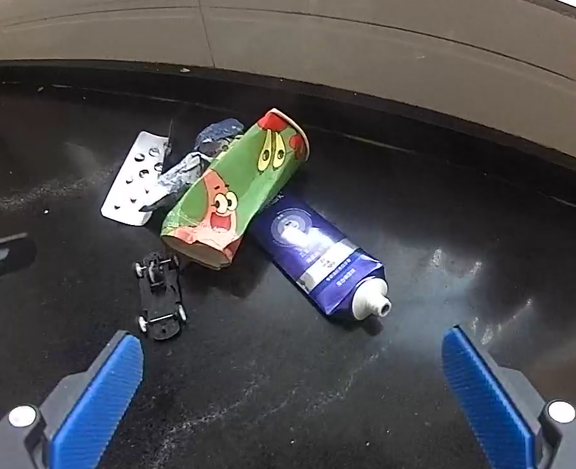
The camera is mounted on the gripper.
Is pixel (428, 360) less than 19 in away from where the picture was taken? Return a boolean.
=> true
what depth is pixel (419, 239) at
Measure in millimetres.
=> roughly 294 mm
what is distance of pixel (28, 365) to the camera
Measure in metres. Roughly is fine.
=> roughly 0.26 m
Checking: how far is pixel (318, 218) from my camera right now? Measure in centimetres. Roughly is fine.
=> roughly 30 cm
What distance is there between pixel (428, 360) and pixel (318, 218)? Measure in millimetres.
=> roughly 135 mm
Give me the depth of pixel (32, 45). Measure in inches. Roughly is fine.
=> roughly 18 in
